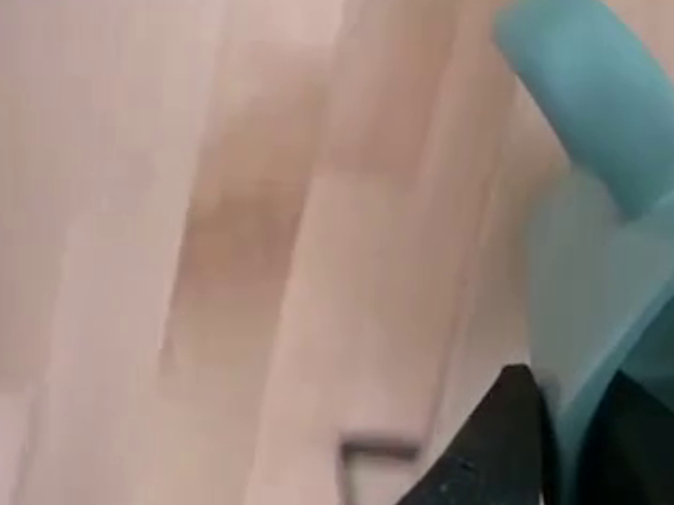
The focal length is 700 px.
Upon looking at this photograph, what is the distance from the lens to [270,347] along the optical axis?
335 mm

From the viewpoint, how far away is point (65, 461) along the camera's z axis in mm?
338

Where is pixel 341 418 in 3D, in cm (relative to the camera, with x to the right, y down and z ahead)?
(0.3, 8.1, 34.2)

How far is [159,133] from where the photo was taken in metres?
0.32

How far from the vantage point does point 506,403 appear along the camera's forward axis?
0.09 meters

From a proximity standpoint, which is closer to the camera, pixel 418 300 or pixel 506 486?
pixel 506 486

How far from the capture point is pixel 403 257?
1.090ft

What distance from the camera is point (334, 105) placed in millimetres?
320

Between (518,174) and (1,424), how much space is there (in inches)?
10.23

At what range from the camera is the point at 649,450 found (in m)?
0.07

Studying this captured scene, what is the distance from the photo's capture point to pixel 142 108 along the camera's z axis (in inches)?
12.47

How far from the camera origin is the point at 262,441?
342mm

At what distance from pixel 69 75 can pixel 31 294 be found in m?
0.09

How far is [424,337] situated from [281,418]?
0.08 m

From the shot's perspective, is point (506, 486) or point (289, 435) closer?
point (506, 486)

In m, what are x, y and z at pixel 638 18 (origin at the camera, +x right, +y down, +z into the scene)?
(0.079, -0.062, 0.175)

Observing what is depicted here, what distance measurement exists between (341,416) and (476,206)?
0.12 m

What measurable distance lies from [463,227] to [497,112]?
0.06 metres

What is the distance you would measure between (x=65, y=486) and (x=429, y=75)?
0.25 metres

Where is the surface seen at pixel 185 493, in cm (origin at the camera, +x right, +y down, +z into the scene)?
(-7.1, 11.5, 34.3)

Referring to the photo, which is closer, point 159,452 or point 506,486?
point 506,486
